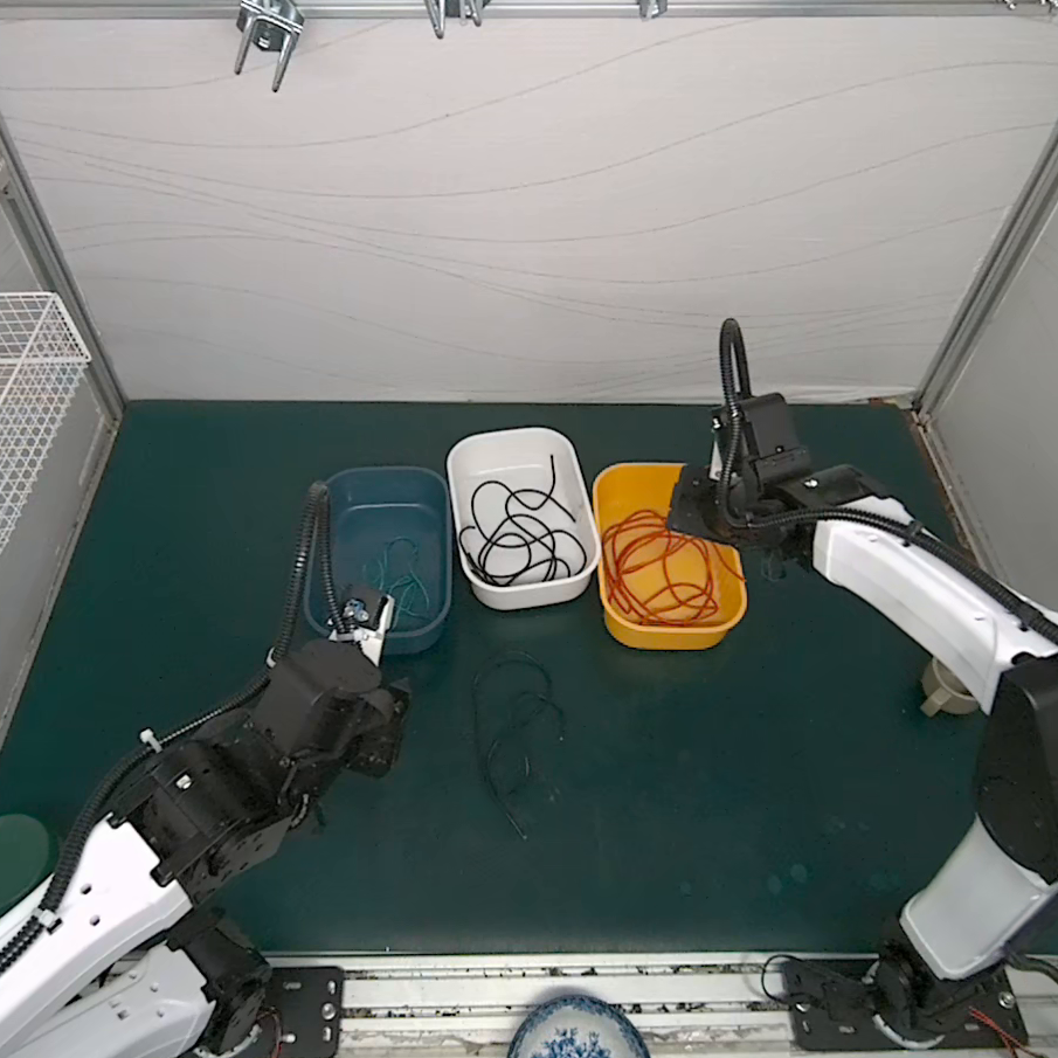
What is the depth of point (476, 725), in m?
0.94
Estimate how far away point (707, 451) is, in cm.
73.8
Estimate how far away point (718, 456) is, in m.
0.73
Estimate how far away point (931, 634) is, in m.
0.55
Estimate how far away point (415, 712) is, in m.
0.70
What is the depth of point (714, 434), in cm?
72.6
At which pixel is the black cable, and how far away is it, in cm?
(497, 765), 90.0 cm
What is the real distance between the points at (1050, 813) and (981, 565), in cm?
70.8
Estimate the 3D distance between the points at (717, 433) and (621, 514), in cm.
38.3
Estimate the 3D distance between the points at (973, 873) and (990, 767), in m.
0.13
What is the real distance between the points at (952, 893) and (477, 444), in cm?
69.1
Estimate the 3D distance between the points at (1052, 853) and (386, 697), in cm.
39.9
